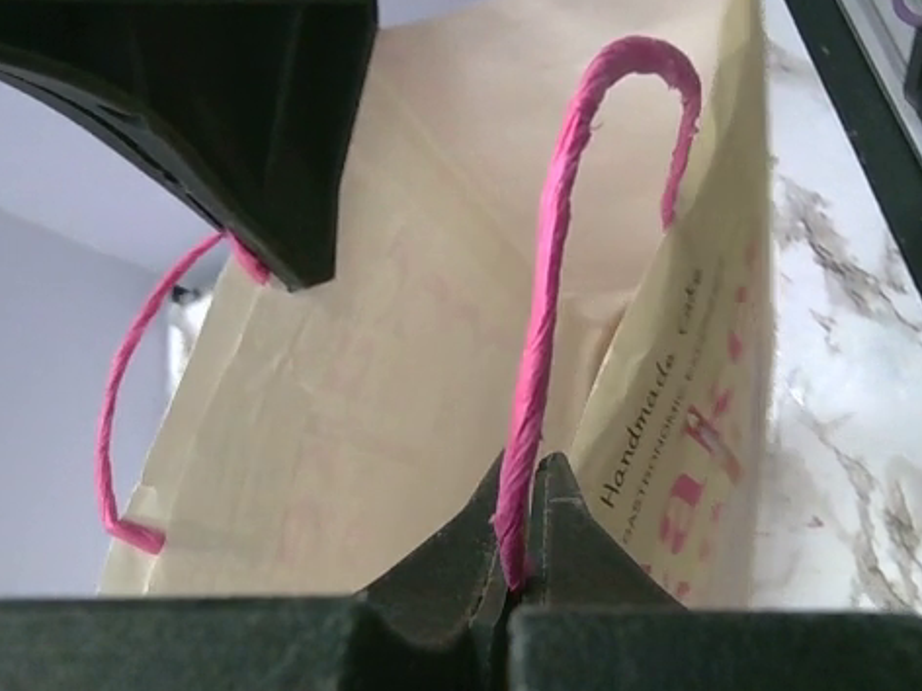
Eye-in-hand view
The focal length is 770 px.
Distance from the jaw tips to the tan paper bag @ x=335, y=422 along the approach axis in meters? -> 0.062 meters
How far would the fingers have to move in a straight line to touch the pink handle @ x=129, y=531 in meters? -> 0.116 meters
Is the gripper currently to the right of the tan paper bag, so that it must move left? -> Yes
